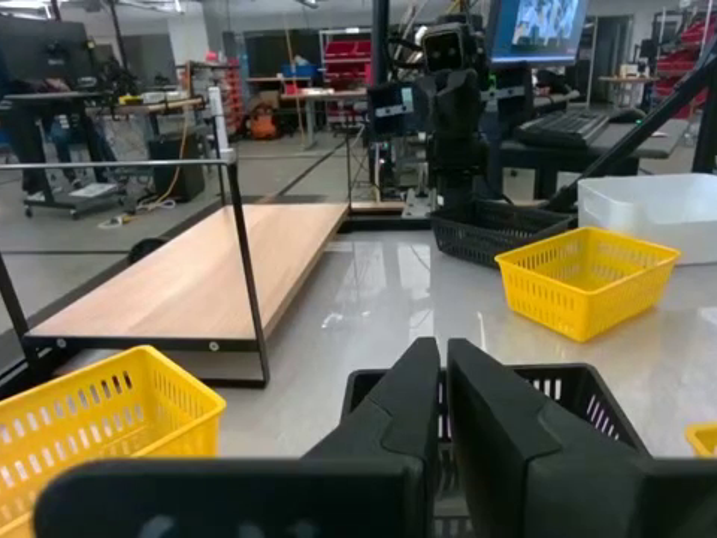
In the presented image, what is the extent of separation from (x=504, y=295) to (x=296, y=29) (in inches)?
135.17

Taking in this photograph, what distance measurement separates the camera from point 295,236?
64.3 cm

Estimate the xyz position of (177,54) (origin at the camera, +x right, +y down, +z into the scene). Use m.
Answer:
(-1.265, -1.504, 3.502)

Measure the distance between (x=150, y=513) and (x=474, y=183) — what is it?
0.688m

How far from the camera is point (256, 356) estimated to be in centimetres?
45.7

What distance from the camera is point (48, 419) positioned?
1.036ft

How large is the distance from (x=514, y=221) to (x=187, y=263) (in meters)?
0.422

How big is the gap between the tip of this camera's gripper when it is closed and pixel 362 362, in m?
0.355

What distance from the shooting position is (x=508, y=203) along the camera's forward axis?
693 millimetres

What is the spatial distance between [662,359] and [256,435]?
36.5 cm

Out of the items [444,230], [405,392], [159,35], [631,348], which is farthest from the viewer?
[159,35]

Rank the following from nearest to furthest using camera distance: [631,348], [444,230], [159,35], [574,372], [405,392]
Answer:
[405,392] → [574,372] → [631,348] → [444,230] → [159,35]

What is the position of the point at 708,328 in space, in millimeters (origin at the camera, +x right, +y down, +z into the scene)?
(358, 60, 462)

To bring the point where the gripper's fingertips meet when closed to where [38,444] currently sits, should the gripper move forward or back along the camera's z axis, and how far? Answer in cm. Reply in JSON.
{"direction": "forward", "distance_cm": 20.5}

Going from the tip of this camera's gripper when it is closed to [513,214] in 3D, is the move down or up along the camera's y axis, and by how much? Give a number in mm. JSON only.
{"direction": "up", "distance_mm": 95}

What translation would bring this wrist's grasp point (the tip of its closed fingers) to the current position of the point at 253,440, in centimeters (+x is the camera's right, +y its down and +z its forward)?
(-9.8, 10.9, 26.4)

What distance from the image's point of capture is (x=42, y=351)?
43.9cm

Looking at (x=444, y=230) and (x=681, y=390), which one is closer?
(x=681, y=390)

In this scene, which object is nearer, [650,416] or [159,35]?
[650,416]

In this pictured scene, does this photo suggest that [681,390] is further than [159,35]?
No

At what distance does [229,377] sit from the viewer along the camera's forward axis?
1.427 ft

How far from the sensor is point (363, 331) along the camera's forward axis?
506mm

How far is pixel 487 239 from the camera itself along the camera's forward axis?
0.588 metres

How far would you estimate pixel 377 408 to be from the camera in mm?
71

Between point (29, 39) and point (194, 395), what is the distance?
150.31 inches

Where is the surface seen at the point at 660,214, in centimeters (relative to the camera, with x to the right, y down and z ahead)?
(42.8, -7.8, 64.9)

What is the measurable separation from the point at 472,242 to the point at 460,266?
0.037 metres
